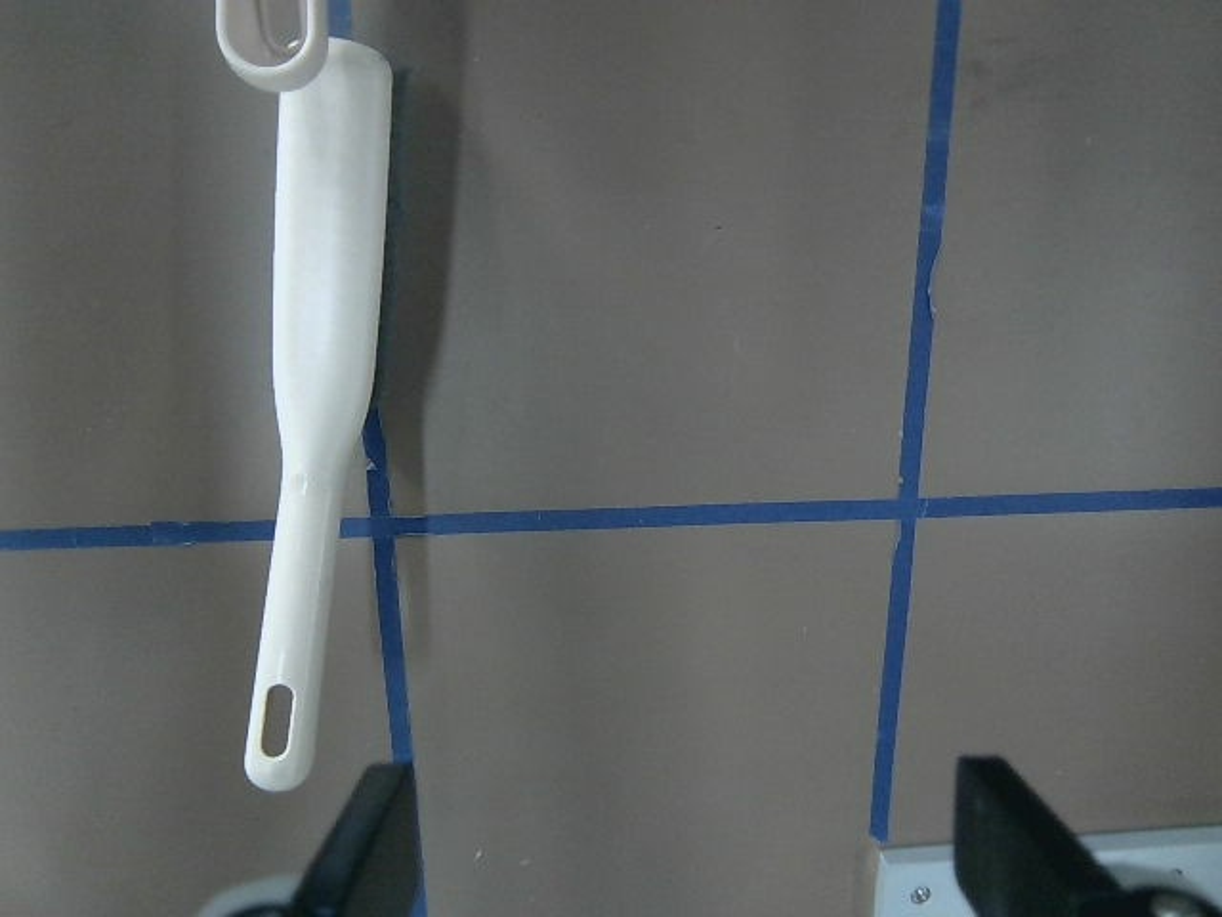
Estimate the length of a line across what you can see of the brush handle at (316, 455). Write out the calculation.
Physical size ≈ 27.5 cm
Edge pixels: (299, 781), (338, 41)
Size in pixels = √((338 − 299)² + (781 − 41)²) = 741 px
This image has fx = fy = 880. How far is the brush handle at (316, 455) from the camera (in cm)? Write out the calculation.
Distance from the camera = focal length × physical size ÷ size in pixels = 880 × 27.5 ÷ 741 = 32.7 cm
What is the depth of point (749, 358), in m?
0.391
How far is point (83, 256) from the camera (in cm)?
36.2
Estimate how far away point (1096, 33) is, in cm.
36.3
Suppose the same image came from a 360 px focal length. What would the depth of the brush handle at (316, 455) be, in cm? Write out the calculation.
Distance from the camera = focal length × physical size ÷ size in pixels = 360 × 27.5 ÷ 741 = 13.4 cm
